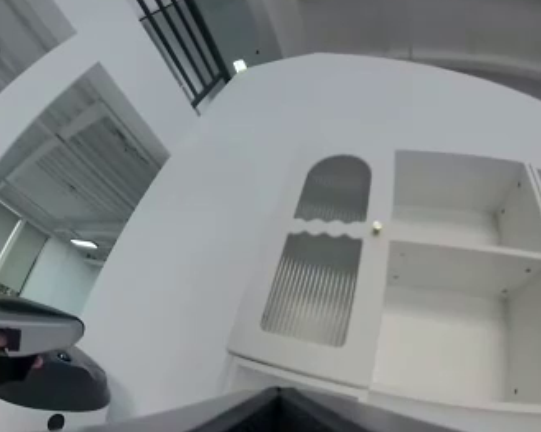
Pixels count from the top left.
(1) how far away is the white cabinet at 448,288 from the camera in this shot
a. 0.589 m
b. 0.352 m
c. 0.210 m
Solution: a
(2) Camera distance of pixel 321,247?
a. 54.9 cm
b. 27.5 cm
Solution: a
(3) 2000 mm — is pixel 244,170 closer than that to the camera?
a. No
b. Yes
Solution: b
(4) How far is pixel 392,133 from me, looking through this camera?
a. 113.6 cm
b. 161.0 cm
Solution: a
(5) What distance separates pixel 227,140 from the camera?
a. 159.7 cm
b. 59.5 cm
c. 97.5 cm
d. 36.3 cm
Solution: a
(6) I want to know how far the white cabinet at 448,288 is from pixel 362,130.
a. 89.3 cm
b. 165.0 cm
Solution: a
